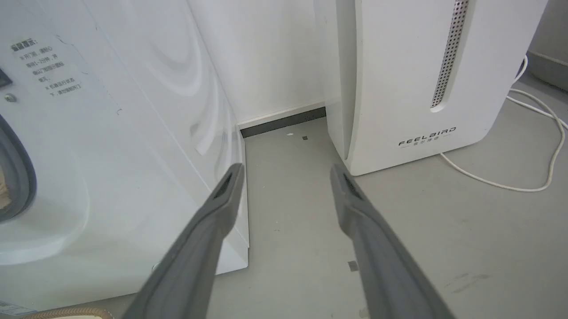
Estimate depth: point (521,304). (in cm) About 33.7 cm
How far is it from point (508,224) over to point (474,53) in cm? About 35.3 cm
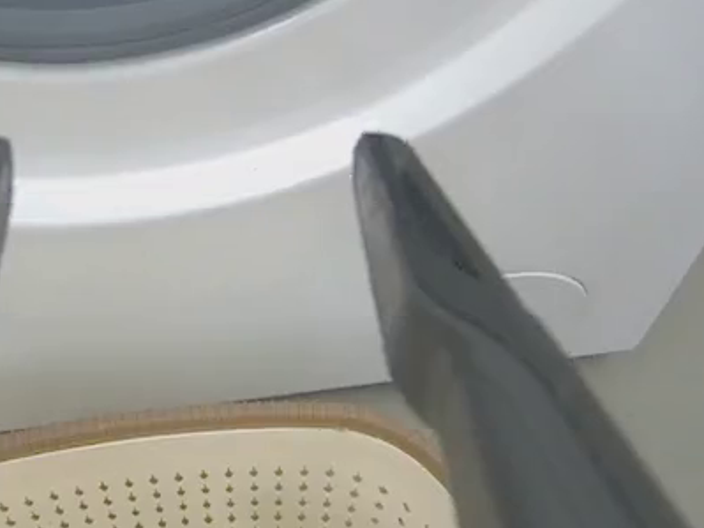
Estimate depth: point (83,481). (in cm) About 43.8 cm
How far is it from point (37,399) over to point (581,311) in cm? About 32.5 cm
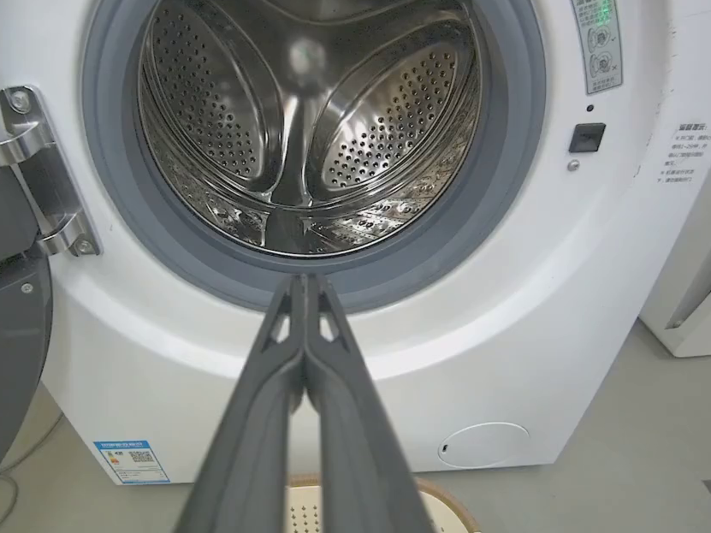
Estimate depth: point (42,205). (in cm) About 30.9 cm
How far is it from point (42,205) over to point (633,346) in cm? About 92.4 cm
